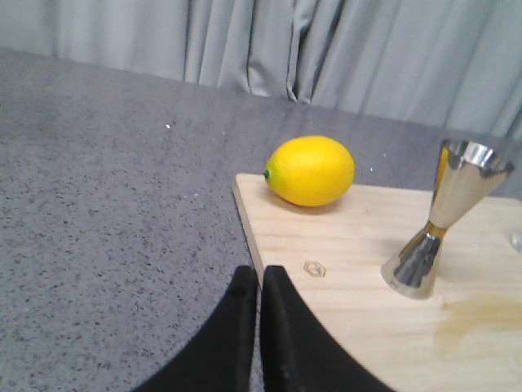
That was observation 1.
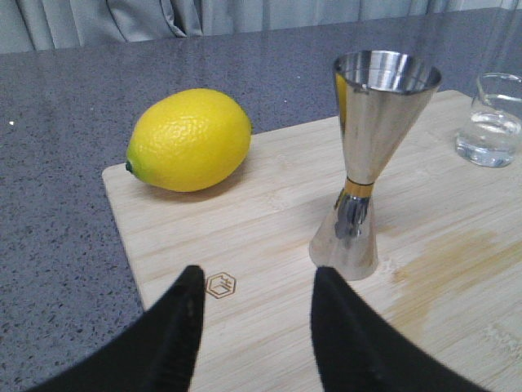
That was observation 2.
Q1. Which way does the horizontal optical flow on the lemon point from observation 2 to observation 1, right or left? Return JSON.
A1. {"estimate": "right"}

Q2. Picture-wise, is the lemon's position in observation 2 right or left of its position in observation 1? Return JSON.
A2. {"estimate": "left"}

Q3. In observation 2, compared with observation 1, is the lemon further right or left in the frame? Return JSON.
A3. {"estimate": "left"}

